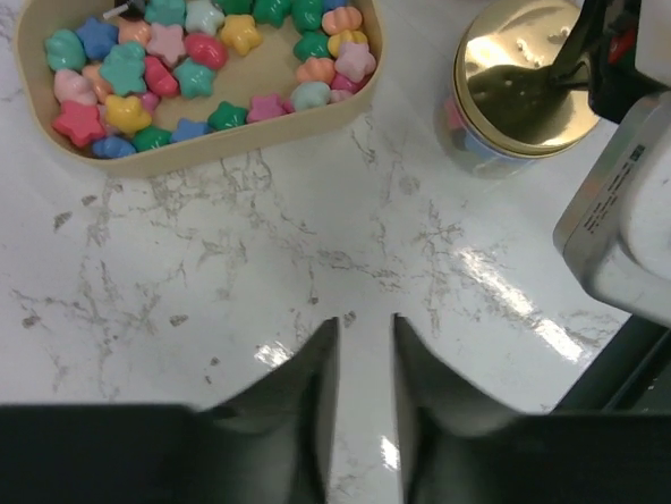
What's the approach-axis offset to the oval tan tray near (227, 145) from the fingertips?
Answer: 136 millimetres
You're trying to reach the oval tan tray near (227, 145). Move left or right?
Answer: left
